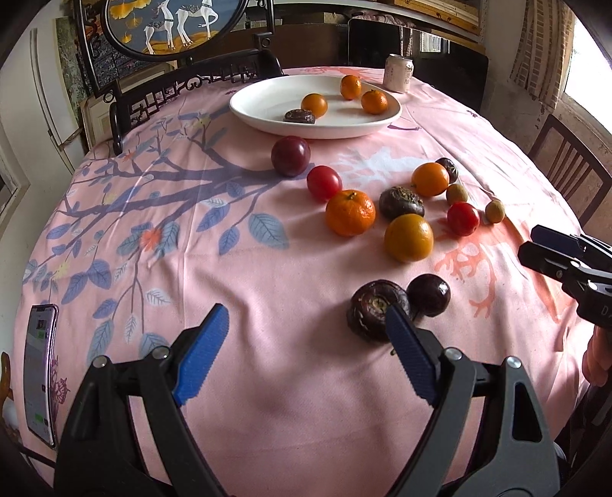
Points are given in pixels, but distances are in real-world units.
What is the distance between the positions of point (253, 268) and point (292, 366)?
75mm

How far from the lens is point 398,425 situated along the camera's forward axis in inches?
3.93

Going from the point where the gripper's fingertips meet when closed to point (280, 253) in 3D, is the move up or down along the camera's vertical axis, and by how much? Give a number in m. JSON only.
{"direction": "up", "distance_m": 0.027}

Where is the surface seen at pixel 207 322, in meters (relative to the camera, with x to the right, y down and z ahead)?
(-0.044, 0.035, 0.094)

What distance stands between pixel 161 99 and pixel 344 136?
15.78 inches

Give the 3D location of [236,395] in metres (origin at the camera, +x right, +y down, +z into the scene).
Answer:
(-0.041, 0.091, 0.114)

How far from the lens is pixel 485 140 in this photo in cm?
30.9

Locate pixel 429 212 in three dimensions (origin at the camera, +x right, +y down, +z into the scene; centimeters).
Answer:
(11.8, -2.9, 20.3)

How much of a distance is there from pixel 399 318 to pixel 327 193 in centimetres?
12.6

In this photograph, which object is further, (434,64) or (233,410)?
(434,64)

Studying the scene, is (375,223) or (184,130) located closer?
(375,223)

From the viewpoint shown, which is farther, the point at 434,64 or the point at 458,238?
the point at 434,64

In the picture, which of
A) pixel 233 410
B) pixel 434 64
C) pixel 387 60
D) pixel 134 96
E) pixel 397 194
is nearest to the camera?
pixel 233 410

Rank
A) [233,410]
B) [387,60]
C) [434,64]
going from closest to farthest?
[233,410]
[387,60]
[434,64]

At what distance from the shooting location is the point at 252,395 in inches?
4.52

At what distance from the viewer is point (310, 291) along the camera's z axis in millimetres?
158

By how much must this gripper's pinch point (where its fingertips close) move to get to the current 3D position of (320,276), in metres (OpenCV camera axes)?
(0.010, -0.011, 0.034)

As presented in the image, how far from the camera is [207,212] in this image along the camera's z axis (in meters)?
0.202

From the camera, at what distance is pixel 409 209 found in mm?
177

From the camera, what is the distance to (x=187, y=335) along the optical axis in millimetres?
83

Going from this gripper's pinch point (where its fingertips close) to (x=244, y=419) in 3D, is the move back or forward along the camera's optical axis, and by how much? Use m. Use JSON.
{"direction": "back", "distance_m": 0.025}

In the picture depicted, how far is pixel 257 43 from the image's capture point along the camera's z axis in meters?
0.377

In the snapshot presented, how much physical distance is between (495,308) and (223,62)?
0.597m

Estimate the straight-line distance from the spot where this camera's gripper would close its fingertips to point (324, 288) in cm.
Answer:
3.1

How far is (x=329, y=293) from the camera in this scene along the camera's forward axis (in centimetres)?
15.7

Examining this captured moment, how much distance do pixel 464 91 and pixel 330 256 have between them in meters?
1.817

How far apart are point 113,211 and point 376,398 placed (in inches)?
12.60
